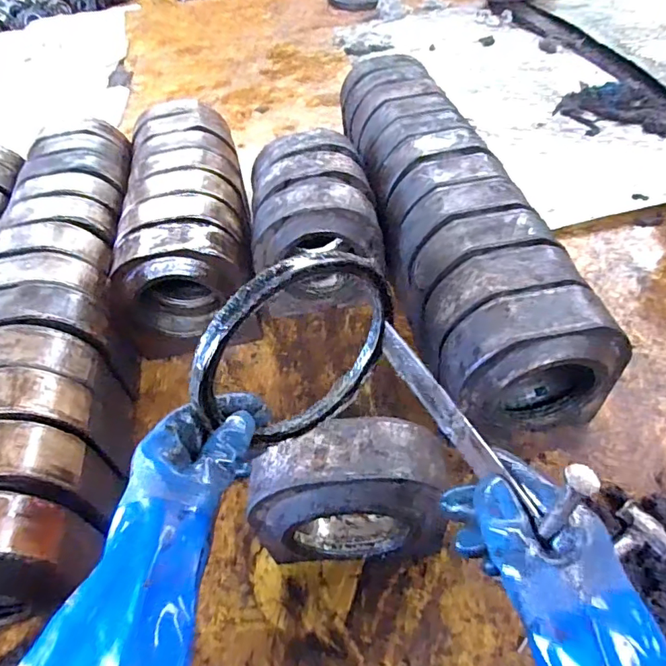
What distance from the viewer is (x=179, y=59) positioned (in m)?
2.264

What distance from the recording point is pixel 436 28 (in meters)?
2.227

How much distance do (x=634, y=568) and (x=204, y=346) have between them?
2.565ft

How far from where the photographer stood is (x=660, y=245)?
128.5cm

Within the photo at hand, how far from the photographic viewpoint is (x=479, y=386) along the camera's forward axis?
0.809 meters

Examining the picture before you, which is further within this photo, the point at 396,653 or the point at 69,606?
the point at 396,653

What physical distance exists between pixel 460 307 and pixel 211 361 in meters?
0.567

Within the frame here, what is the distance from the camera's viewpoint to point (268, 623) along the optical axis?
2.584 feet

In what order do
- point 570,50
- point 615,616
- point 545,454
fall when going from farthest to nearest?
point 570,50 > point 545,454 > point 615,616

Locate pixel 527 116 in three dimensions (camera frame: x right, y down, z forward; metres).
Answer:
(0.673, -0.749, 1.727)

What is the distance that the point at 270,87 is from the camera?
2.062 m

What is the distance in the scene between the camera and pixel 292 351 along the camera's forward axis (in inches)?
45.49

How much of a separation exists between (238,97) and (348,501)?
185.8cm

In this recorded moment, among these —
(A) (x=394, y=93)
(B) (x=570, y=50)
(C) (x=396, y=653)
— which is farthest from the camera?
(B) (x=570, y=50)

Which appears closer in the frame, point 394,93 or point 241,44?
point 394,93

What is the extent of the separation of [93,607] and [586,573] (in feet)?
1.039

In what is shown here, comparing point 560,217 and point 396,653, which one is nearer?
point 396,653

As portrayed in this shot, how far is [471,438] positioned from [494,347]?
40.5 centimetres

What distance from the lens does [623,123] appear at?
158.6 cm

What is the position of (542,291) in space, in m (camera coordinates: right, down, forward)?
(0.338, -0.067, 0.802)

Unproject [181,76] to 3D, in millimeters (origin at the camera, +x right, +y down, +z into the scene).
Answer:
(-663, -1121, 2177)

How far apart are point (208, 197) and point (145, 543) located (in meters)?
0.903

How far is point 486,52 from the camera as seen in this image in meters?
2.074
